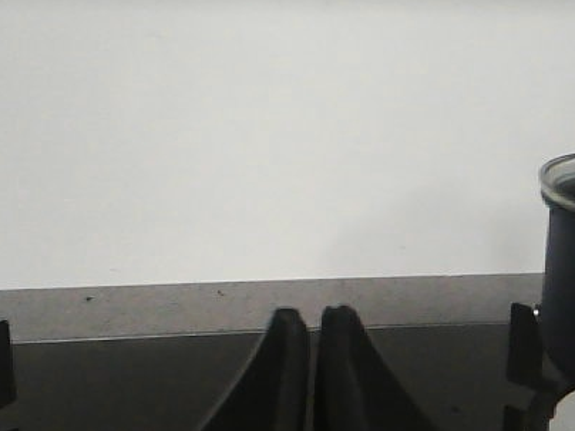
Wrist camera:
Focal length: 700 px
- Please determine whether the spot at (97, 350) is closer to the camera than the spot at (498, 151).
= Yes.
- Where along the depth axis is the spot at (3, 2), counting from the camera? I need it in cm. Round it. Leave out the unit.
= 50
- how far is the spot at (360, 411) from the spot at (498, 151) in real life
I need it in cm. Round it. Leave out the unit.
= 52
